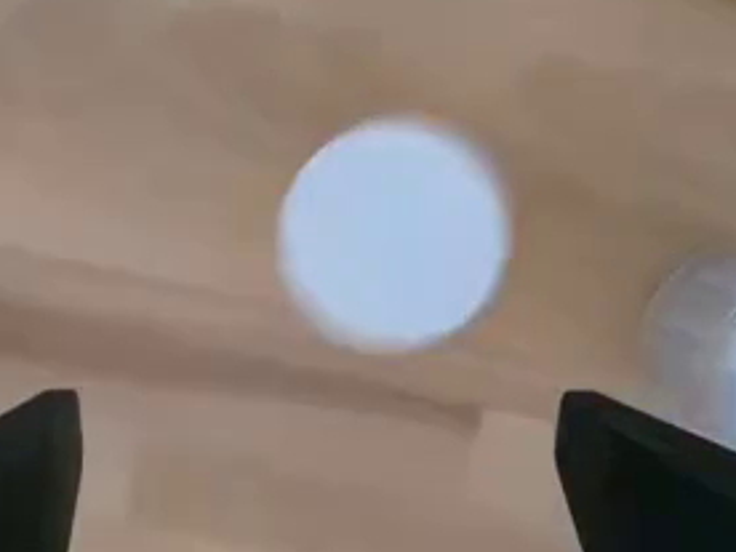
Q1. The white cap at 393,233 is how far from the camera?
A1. The white cap at 393,233 sits about 172 millimeters away.

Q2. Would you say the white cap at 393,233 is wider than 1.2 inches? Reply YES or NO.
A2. YES

